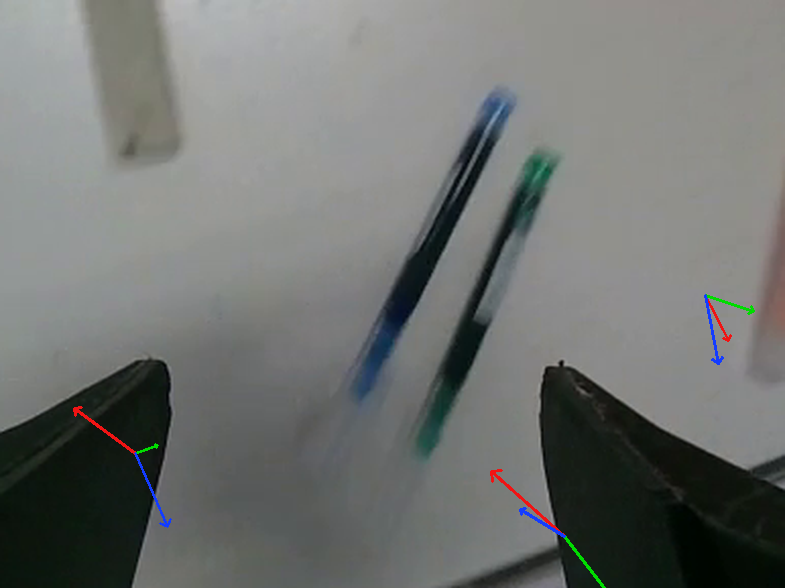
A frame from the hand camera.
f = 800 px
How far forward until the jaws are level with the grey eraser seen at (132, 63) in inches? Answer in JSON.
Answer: {"result_in": 5.1}
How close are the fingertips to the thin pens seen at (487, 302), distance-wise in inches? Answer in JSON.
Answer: {"result_in": 5.4}
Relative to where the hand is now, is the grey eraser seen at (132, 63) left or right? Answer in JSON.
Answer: {"result": "left"}
